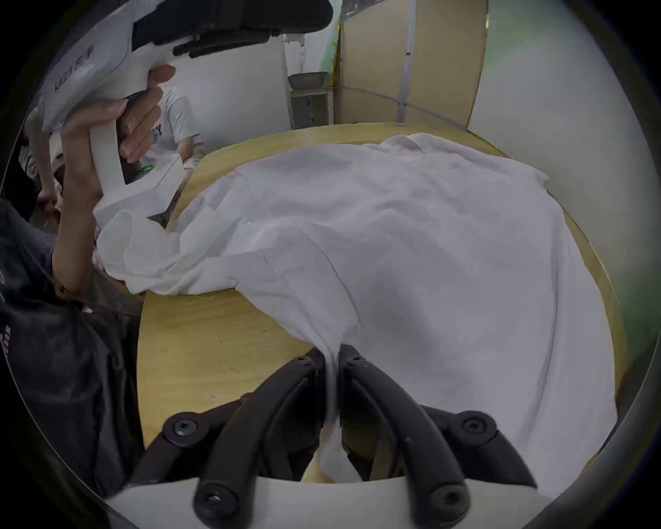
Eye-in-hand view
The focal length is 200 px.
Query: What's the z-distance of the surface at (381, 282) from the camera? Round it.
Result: approximately 0.15 m
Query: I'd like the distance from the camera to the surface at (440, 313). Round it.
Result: approximately 0.13 m
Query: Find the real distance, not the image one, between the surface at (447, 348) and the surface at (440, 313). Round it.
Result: approximately 0.03 m
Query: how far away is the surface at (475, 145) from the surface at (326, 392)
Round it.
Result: approximately 0.61 m
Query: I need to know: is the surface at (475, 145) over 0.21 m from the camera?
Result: yep
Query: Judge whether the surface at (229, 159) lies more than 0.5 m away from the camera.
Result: nope
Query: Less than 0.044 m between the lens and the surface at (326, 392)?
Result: nope
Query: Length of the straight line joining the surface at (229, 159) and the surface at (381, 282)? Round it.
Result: approximately 0.36 m
